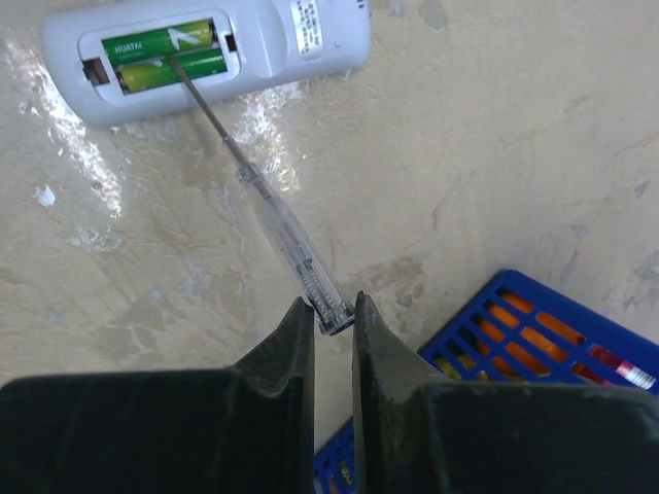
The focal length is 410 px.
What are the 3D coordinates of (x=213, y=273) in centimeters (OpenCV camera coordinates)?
(-7.6, 1.2, 24.7)

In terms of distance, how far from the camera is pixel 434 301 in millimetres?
332

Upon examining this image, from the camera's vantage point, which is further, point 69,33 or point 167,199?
point 167,199

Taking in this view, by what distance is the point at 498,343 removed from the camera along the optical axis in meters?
0.31

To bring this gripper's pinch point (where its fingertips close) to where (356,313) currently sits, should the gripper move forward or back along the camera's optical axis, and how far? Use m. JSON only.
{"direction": "back", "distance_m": 0.031}

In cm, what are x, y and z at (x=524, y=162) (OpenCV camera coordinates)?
(13.8, -6.7, 29.6)

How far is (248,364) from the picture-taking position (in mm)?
82

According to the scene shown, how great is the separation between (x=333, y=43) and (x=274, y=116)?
0.160ft

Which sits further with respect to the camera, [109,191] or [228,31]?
[109,191]

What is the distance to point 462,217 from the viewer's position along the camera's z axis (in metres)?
0.30

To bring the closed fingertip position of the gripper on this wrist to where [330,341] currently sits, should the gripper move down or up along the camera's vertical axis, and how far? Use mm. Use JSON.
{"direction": "down", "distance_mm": 49}

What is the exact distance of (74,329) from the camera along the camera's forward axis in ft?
0.76

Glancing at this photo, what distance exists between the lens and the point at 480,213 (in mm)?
305

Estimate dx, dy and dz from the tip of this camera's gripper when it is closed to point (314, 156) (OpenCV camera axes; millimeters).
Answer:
(-12, -74, 86)

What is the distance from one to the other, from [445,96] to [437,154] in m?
0.04

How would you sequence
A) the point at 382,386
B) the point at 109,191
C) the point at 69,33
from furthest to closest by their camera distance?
the point at 109,191 → the point at 69,33 → the point at 382,386

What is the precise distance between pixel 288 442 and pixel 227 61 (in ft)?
0.55

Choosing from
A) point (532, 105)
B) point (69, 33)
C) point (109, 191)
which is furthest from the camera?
point (532, 105)

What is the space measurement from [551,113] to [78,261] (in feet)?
1.03

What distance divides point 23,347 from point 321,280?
19.8cm

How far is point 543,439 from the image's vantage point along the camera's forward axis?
31 mm

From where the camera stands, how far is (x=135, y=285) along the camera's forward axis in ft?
0.76

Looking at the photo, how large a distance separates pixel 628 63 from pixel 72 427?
377mm

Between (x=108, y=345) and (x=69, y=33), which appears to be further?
(x=108, y=345)

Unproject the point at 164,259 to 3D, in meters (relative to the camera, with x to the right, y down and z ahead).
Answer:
(-0.100, 0.004, 0.232)

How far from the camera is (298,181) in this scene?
23.9cm

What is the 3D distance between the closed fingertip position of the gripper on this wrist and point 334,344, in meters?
0.17
